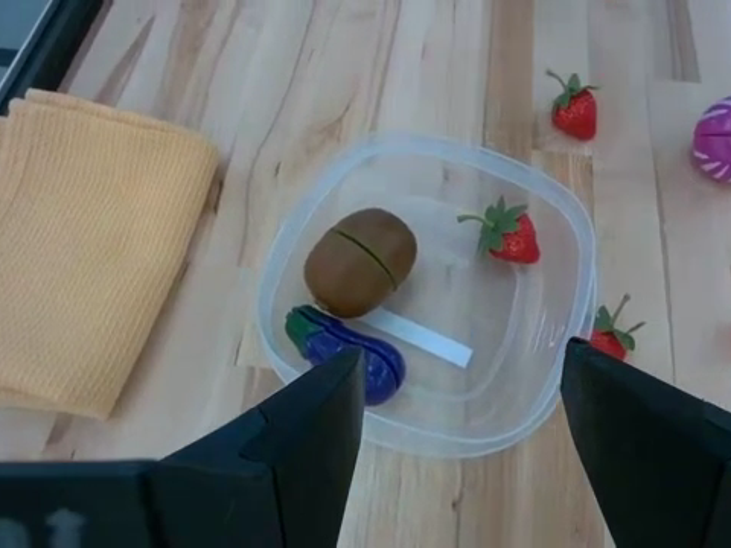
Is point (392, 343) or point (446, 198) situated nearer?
point (392, 343)

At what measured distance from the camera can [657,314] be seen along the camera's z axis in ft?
0.94

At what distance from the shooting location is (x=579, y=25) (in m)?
0.39

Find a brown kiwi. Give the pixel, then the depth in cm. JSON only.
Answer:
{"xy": [360, 262], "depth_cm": 26.2}

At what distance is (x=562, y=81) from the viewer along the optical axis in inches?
14.50

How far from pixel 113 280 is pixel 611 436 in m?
0.29

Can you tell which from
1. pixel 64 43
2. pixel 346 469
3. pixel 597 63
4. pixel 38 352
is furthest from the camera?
pixel 64 43

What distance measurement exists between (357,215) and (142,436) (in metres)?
0.17

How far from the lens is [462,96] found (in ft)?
1.21

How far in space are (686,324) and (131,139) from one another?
0.36 metres

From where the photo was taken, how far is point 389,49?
394 millimetres

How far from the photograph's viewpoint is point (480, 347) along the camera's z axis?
285 millimetres

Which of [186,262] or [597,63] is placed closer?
[186,262]

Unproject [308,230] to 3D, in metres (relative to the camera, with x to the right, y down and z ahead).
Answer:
(-0.032, -0.025, 0.292)

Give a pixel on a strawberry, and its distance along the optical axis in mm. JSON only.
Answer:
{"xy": [509, 236], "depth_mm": 284}

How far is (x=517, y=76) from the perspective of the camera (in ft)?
1.22

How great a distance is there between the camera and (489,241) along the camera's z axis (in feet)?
0.95

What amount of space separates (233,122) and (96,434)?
0.22 metres

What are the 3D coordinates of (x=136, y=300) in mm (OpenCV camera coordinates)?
(-130, 15, 297)

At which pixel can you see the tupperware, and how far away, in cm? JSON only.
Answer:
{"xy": [425, 289], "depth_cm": 30.2}
